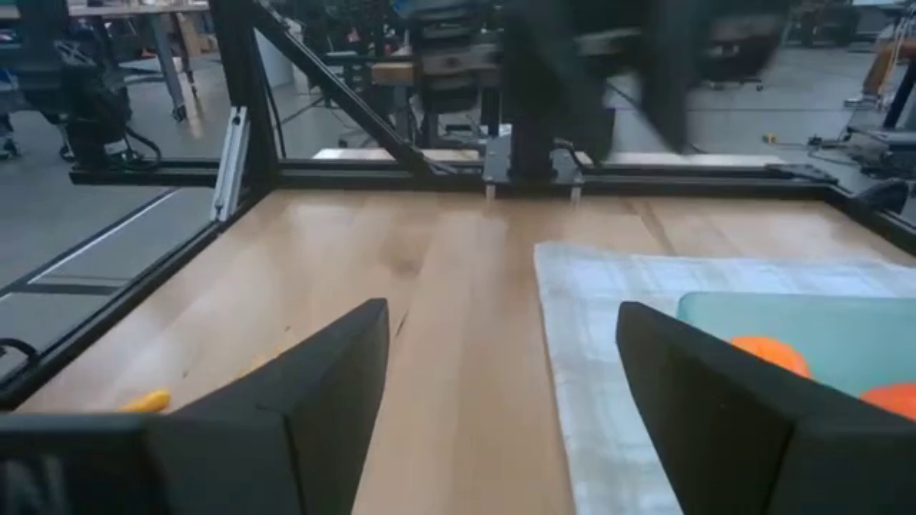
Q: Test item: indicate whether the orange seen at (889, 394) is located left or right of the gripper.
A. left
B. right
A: B.
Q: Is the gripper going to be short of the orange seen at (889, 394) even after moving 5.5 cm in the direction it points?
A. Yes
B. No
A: A.
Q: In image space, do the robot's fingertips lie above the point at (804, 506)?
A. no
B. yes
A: B.
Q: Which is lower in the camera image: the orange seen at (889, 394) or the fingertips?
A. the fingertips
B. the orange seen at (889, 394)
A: B.
